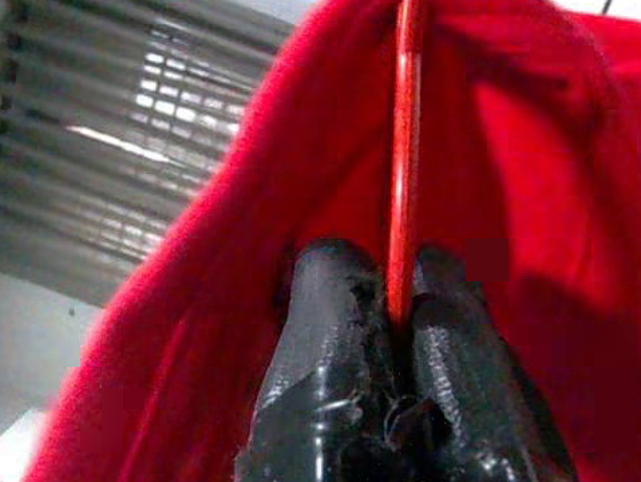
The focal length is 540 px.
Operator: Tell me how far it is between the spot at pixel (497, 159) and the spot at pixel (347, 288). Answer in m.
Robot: ~0.08 m
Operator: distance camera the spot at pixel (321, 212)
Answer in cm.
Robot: Around 11 cm.
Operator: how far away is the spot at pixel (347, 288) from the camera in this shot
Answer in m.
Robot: I'd estimate 0.07 m.
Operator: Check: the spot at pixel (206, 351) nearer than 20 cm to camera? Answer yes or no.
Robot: yes
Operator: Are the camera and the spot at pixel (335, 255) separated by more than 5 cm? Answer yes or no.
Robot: yes
